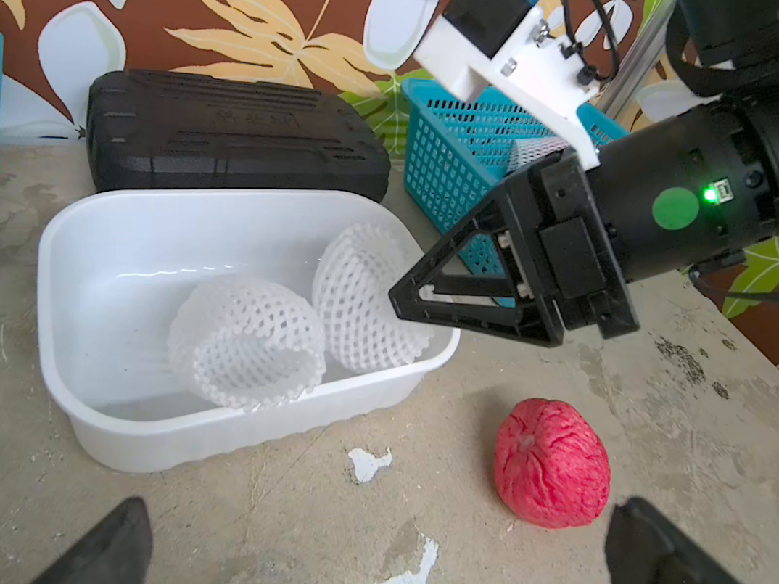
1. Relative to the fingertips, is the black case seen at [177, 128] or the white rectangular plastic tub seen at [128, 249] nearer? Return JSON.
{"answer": "white rectangular plastic tub"}
